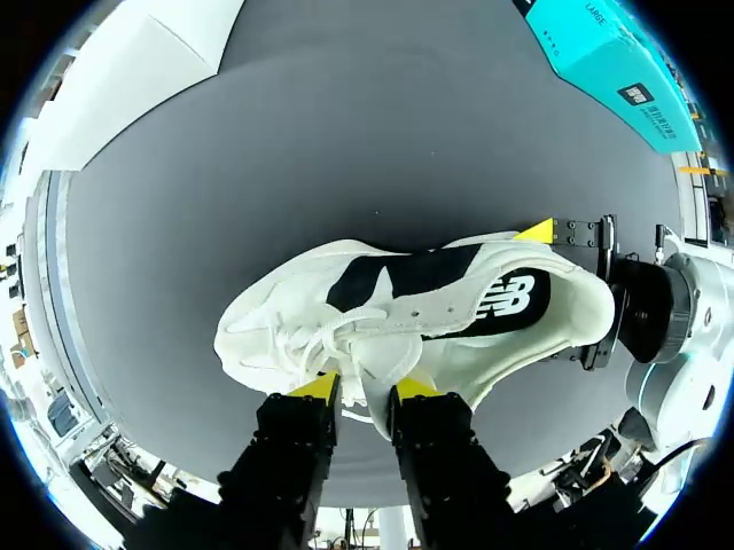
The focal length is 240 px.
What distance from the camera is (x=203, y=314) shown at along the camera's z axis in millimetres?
209

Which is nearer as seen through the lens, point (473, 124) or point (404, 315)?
point (404, 315)

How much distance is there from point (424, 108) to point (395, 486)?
0.480m

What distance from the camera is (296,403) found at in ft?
0.273

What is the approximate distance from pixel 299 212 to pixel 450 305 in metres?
0.141

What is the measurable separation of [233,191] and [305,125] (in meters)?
0.086

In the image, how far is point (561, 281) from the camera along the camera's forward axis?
0.137 meters

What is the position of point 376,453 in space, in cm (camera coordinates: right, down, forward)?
(1.5, 21.7, 24.9)

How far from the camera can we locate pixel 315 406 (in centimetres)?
8.2

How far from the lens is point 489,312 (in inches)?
6.53

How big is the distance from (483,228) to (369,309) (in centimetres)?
14.0

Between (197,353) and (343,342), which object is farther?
(197,353)

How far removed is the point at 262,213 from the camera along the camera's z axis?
18.8 centimetres

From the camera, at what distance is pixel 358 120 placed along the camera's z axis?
172 millimetres

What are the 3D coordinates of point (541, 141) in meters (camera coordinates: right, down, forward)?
(0.183, -0.144, 0.169)

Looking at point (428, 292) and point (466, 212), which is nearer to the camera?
point (428, 292)

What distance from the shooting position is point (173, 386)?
0.769 ft

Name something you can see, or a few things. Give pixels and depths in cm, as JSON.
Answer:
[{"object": "shoe", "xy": [401, 315], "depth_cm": 11.1}]
